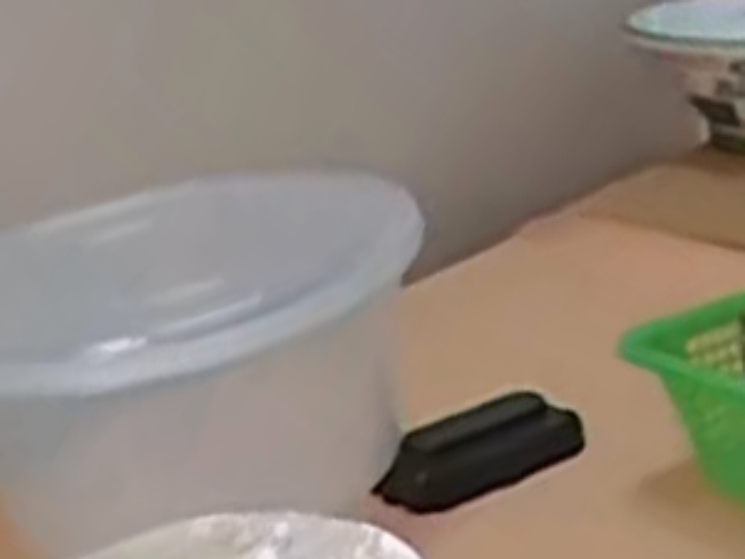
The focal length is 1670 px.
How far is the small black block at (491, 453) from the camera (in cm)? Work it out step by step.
Opposite edges: (372, 493), (576, 412)
True size ≈ 10.7 cm
Size in pixels = √((576 − 372)² + (493 − 412)²) = 219 px
Depth = focal length × true size / size in pixels = 1670 × 10.7 / 219 = 81.6 cm
